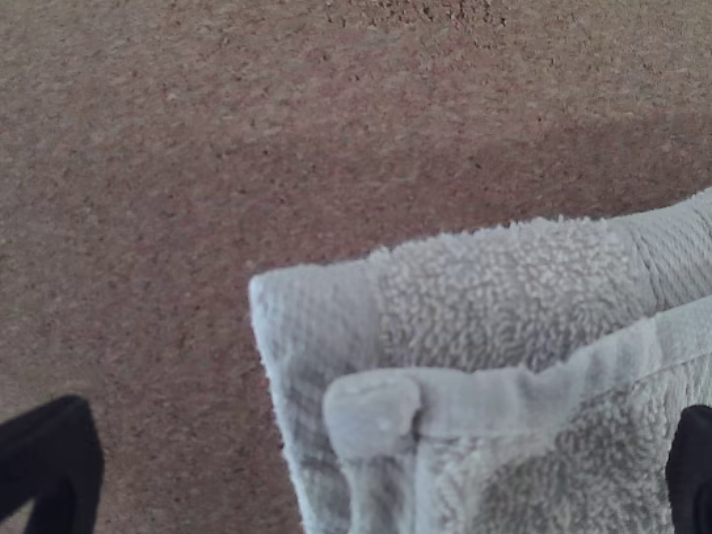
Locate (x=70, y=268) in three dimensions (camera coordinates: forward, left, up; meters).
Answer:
(0.138, 0.059, 0.000)

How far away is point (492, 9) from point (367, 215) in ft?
0.18

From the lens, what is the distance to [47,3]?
0.14 m

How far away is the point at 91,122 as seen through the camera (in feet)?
0.47

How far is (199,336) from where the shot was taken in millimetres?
138

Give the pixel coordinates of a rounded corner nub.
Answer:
[373, 416]

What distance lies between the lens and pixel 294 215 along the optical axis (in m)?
0.14

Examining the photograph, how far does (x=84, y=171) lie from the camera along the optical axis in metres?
0.14

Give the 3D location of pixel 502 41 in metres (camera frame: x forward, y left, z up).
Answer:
(0.146, -0.031, 0.048)

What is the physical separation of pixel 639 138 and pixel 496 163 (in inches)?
1.33

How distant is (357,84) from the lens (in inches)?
5.66

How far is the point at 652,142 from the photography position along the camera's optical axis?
0.14 metres

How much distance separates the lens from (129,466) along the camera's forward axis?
0.441 feet

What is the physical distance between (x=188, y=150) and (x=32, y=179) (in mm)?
36

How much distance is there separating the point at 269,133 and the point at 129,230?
34 millimetres
